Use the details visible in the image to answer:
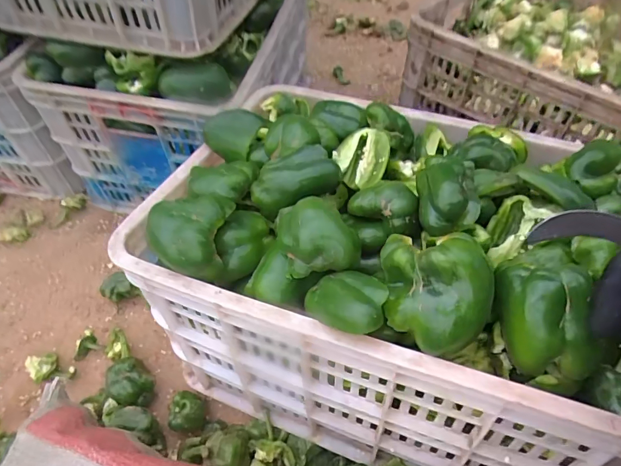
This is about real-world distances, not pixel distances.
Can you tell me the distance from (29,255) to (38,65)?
1.161 feet

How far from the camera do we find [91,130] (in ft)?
2.305

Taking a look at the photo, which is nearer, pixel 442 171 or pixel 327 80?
pixel 442 171

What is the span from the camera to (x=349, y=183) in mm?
478

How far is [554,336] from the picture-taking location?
0.322m

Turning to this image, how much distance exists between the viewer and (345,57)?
4.068 ft

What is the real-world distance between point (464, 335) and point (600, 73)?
0.614m

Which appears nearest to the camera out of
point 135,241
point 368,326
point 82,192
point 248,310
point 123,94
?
point 368,326

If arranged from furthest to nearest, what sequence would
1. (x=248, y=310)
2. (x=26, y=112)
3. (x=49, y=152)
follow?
(x=49, y=152), (x=26, y=112), (x=248, y=310)

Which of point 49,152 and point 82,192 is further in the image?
point 82,192

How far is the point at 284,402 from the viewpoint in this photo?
523 millimetres

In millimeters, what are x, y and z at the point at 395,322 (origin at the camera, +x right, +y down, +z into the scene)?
(67, 70, 344)

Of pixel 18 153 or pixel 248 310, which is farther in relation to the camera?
pixel 18 153

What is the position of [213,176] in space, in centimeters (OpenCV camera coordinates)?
(-10.0, -5.9, 45.0)

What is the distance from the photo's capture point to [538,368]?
1.101 ft

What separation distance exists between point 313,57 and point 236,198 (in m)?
0.909

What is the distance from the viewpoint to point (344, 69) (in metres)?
1.205

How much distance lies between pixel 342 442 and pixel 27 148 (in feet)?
2.394

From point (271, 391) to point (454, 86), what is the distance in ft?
1.894

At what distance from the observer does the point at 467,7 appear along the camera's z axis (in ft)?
2.692

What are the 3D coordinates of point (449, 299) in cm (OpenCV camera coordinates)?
(10.3, 4.9, 32.3)

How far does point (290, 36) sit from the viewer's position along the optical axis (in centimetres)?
88.7

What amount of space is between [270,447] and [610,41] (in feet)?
2.865
